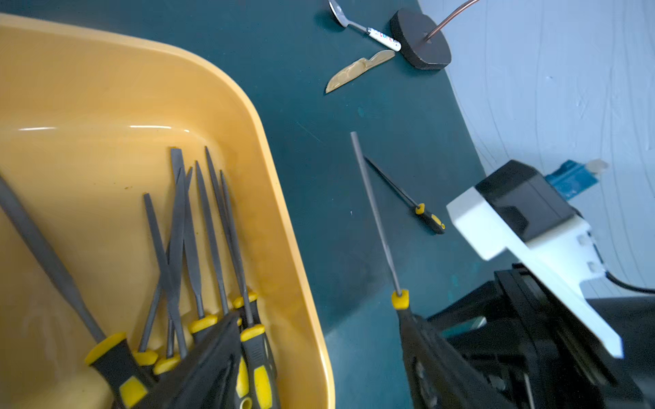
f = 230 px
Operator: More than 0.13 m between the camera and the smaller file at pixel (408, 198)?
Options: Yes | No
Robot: Yes
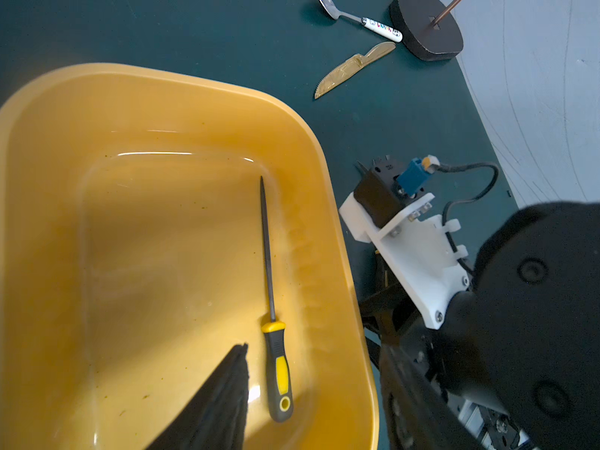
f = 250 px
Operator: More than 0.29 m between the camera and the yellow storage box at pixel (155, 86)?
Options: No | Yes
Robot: No
